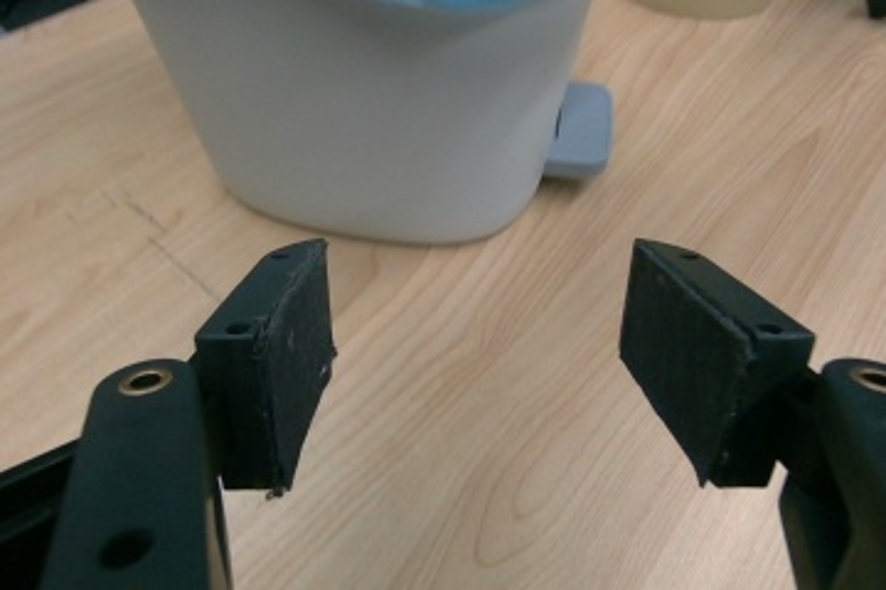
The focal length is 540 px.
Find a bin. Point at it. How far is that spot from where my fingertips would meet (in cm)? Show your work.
Where the fingertips would meet: pixel (490, 304), depth ≈ 11.2 cm
Bin: pixel (377, 111), depth ≈ 20.7 cm
Ahead = object depth − fingertip depth = 20.7 − 11.2 = 9.5 cm
Right of the fingertips ≈ -3.5 cm
Down from the fingertips ≈ -7.3 cm
Total distance = √(ahead² + right² + down²) = √(9.5² + (-3.5)² + (-7.3)²) = 12.5 cm
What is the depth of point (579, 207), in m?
0.287
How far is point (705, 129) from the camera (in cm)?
32.6
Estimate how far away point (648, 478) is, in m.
0.205
